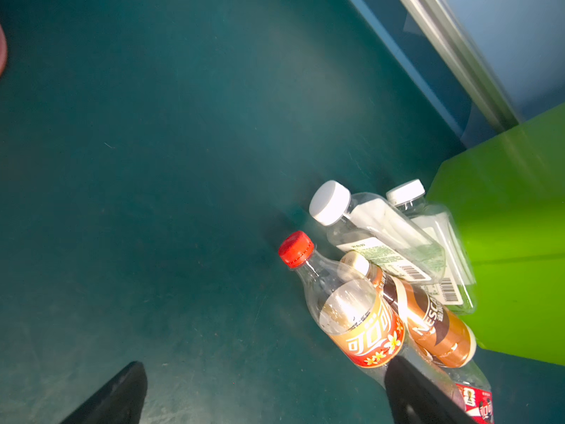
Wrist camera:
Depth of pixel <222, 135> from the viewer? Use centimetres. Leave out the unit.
23.2
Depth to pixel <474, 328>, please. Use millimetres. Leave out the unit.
354
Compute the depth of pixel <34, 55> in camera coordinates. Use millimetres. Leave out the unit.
167
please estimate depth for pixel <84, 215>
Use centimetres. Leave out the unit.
15.9
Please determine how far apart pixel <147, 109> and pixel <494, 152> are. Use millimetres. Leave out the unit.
441
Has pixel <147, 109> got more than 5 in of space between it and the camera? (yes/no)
yes
